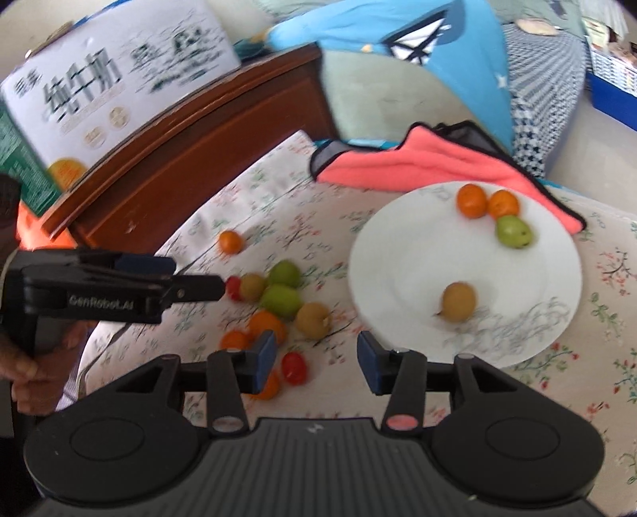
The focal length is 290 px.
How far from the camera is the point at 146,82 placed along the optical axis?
1.001 feet

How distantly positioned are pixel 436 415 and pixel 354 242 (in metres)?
0.184

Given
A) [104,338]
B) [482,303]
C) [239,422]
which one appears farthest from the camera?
[104,338]

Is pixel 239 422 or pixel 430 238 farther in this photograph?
pixel 430 238

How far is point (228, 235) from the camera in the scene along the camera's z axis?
13.28 inches

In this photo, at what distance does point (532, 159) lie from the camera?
0.356 meters

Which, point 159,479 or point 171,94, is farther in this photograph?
point 171,94

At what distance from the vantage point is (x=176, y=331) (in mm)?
296

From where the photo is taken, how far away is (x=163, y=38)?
29.3cm

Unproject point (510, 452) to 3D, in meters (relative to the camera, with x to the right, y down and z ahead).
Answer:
(0.039, 0.037, 0.040)

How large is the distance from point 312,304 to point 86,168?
1.105 ft

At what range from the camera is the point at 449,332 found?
189 mm

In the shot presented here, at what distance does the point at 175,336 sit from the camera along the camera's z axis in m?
0.291

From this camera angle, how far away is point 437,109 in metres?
0.327

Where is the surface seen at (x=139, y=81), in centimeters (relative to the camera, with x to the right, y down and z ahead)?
(-24.2, -25.9, 29.7)

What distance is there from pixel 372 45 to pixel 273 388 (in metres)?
0.426

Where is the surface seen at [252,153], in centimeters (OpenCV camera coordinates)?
(-9.5, -17.5, 42.4)

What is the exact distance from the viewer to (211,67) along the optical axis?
0.369 meters

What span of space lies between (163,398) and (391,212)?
0.267 meters

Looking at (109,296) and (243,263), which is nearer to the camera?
(109,296)

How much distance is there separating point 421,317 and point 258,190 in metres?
0.296

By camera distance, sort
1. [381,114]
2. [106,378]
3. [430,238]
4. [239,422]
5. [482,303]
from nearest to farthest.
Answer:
[239,422] → [482,303] → [430,238] → [106,378] → [381,114]

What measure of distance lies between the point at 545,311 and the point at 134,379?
0.777ft
